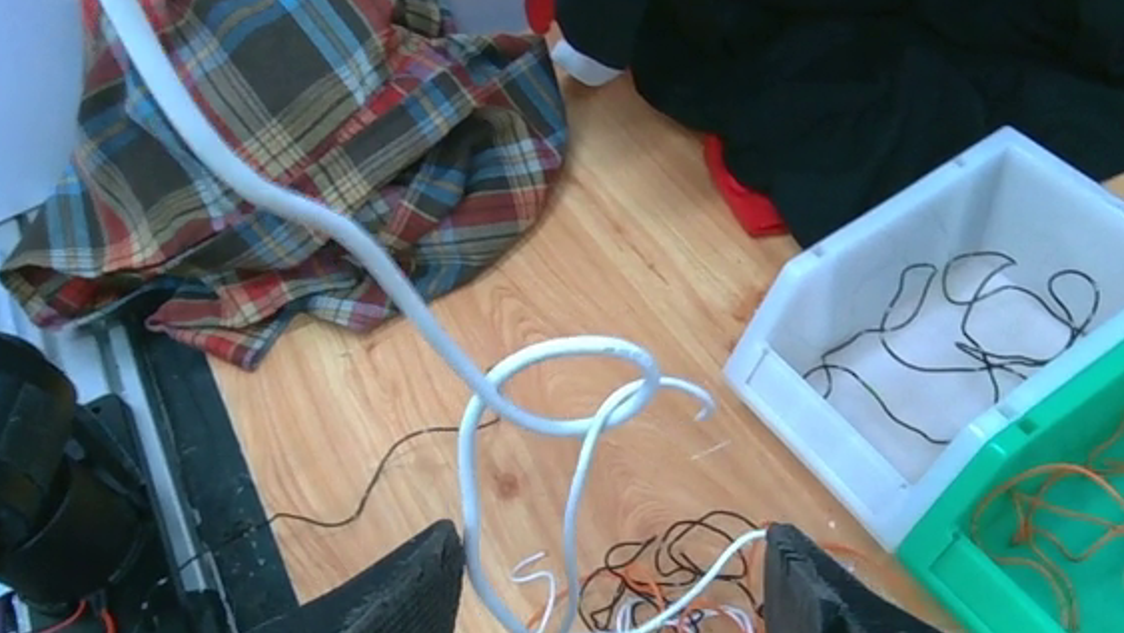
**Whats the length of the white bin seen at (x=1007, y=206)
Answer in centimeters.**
18.5 cm.

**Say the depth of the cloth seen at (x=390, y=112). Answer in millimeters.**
464 mm.

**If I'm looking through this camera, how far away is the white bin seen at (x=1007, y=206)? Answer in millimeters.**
433 mm.

